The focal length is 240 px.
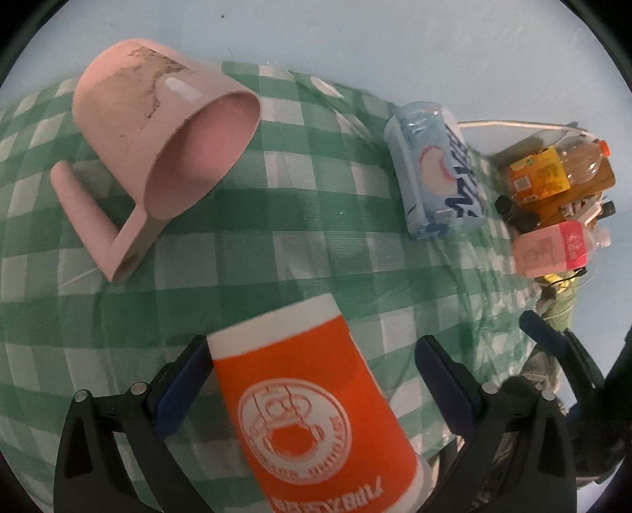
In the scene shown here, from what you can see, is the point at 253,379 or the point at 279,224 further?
the point at 279,224

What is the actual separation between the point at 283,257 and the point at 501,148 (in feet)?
1.483

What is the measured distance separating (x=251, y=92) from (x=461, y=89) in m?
0.273

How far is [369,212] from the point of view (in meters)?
0.179

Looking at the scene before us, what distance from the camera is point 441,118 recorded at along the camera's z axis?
0.146m

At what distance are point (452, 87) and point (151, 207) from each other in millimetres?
319

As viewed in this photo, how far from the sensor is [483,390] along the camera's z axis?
0.201ft

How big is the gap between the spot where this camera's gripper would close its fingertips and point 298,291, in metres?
0.025

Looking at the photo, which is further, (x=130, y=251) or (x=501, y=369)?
(x=501, y=369)

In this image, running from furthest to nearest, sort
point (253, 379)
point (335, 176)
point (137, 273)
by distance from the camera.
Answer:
point (335, 176), point (137, 273), point (253, 379)

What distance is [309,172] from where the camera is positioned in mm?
162

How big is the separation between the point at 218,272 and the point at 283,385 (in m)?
0.074

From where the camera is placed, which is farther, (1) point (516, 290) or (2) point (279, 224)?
(1) point (516, 290)

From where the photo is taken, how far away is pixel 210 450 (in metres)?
0.101

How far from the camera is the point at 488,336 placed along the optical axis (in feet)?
0.753

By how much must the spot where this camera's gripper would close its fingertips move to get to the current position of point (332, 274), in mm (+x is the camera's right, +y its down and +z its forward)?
(12, -29, 25)

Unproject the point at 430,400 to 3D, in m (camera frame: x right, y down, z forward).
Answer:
(0.104, 0.122, 0.176)

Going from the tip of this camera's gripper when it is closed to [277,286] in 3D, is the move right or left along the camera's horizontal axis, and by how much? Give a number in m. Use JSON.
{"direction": "left", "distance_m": 0.021}

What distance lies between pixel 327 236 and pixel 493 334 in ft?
0.835

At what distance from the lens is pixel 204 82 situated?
64mm

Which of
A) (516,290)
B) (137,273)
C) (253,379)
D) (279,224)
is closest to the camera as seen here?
(253,379)

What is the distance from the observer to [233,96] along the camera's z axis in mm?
80

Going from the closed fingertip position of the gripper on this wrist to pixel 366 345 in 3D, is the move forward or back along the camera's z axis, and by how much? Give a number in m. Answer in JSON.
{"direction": "forward", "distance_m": 0.026}

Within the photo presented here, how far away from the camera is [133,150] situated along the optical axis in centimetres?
6.2

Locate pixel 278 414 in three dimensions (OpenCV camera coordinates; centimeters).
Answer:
(-1.3, 5.3, 7.4)

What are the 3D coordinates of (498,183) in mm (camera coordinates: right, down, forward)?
(348, -155, 341)

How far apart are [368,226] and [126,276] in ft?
0.531
